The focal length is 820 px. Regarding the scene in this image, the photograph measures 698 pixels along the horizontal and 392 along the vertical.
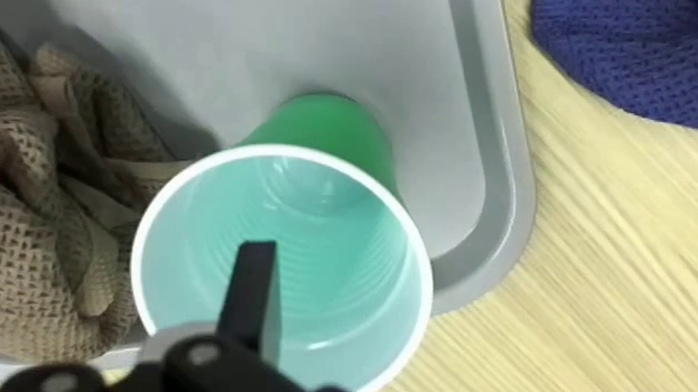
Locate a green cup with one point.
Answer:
(338, 123)

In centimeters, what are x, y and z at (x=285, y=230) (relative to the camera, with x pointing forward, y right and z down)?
(34.7, -2.7, 1.4)

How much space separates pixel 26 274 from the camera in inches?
11.62

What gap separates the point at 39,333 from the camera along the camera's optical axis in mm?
319

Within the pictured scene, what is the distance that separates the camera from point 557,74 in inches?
13.35

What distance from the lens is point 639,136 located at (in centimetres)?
34.6

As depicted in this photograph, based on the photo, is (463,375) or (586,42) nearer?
(586,42)

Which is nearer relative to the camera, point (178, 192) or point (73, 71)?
point (178, 192)

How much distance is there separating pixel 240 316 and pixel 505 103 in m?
0.222

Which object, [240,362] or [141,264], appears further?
[141,264]

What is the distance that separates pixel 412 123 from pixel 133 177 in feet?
0.397

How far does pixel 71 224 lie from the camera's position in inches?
12.49

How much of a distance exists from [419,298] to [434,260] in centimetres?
12.4

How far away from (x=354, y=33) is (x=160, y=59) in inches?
3.32

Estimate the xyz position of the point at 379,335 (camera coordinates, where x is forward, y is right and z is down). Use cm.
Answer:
(27.4, 1.0, 4.7)

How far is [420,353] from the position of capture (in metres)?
0.397

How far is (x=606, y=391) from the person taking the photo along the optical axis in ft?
1.299

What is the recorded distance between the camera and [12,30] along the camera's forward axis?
350 mm
